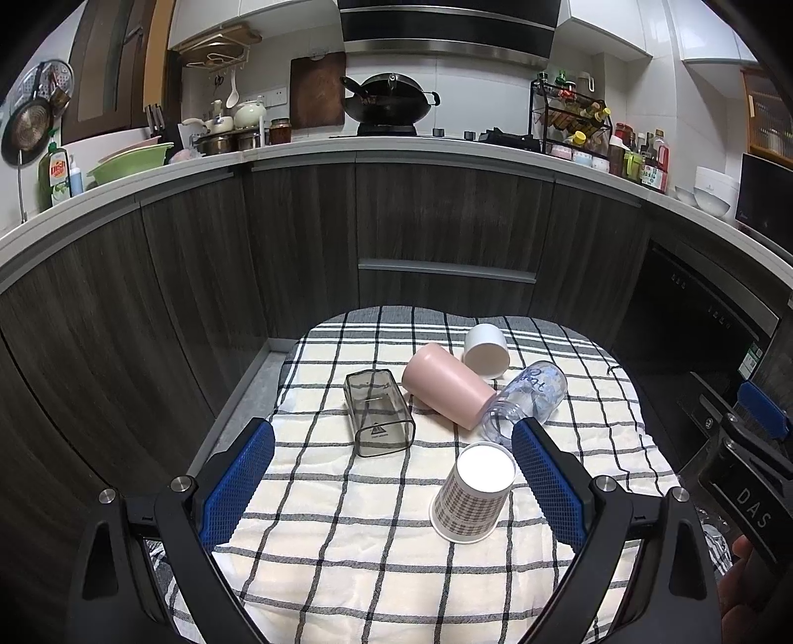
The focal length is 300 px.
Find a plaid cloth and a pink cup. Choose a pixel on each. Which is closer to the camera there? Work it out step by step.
Plaid cloth: at (334, 553), depth ≈ 23.1 cm
Pink cup: at (433, 376), depth ≈ 36.3 cm
Compare the depths: 23.1 < 36.3
Closer to the camera: plaid cloth
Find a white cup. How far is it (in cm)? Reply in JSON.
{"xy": [485, 354], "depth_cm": 41.7}
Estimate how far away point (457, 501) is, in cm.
22.2
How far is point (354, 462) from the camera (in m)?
0.32
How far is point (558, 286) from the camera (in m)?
0.93
